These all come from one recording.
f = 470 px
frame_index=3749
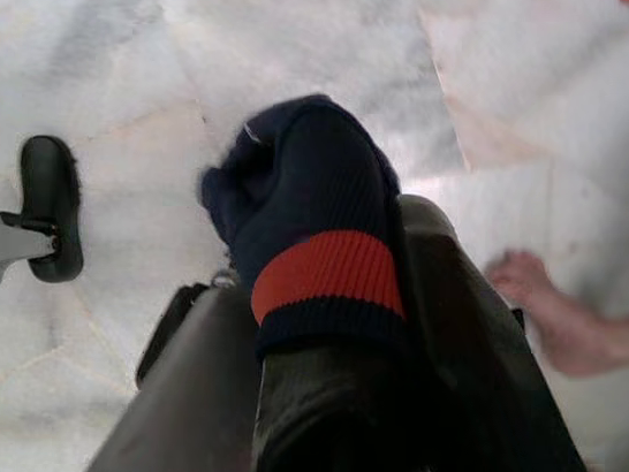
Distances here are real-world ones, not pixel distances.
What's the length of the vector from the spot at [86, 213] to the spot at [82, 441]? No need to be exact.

0.33 m

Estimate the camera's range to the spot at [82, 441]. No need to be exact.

0.67 m

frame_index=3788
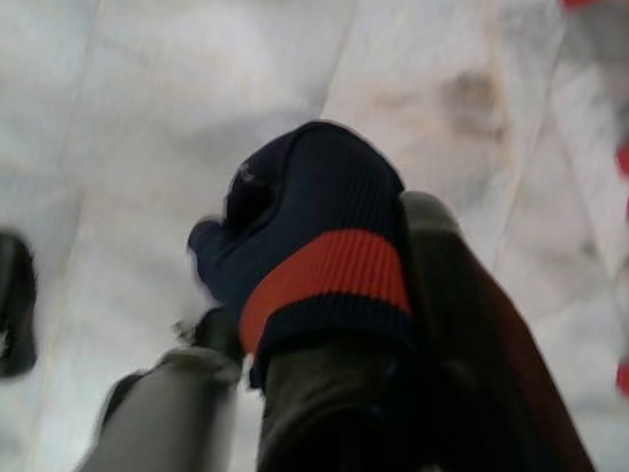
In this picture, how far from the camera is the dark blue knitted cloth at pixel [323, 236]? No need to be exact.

0.07 m

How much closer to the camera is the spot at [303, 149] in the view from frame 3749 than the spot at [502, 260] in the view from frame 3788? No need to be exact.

0.62 m

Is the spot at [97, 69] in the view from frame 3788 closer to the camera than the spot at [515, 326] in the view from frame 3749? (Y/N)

N

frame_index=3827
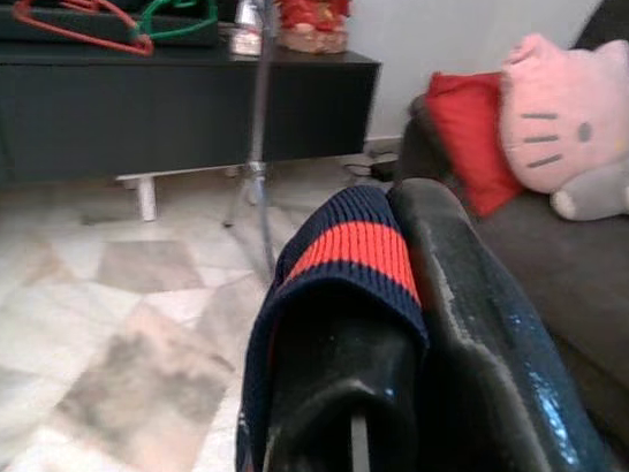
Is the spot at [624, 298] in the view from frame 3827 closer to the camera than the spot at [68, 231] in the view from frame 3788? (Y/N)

N

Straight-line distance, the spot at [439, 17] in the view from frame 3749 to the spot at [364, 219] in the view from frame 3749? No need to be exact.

0.62 m

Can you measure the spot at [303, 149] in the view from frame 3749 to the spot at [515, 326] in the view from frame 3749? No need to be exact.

0.05 m

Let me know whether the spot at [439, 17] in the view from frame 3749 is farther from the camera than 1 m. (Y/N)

N

